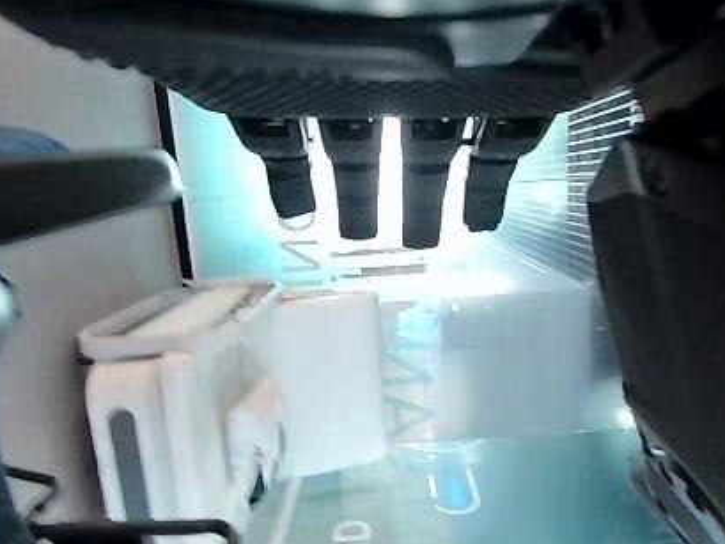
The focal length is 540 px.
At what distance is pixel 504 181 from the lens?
145mm

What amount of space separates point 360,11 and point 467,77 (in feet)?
0.051

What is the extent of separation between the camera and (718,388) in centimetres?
6.0

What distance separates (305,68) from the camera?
0.207ft

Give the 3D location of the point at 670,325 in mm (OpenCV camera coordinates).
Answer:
(37, 6, 62)

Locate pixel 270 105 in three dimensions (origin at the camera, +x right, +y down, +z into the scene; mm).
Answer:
(-13, -24, 81)

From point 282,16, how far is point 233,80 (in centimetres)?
1.4

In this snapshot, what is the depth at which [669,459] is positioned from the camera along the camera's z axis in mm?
73

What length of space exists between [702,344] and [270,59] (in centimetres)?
5.9

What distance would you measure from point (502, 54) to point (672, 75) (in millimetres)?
18

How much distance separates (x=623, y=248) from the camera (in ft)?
0.212

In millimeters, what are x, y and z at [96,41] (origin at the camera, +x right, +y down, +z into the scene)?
(-27, -24, 59)

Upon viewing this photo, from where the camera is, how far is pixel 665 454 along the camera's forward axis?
0.073m

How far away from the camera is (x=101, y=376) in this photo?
101.6 cm

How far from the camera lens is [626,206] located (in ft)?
0.203

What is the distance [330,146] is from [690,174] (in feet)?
0.264

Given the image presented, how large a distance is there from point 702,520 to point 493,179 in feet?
0.310

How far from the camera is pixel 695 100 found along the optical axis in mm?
52
